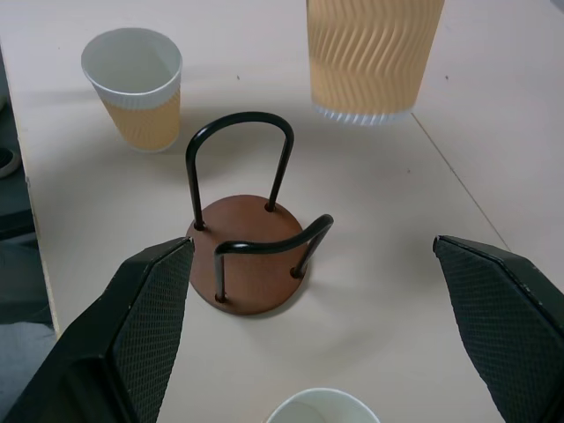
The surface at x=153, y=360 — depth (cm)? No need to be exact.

Maybe 7 cm.

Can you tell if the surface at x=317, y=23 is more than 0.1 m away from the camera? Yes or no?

Yes.

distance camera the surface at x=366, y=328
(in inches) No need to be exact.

11 in or so.

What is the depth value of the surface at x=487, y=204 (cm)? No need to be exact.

That's 37 cm.

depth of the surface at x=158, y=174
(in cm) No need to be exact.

Depth: 33 cm.

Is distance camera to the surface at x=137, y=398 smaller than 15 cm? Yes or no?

Yes.

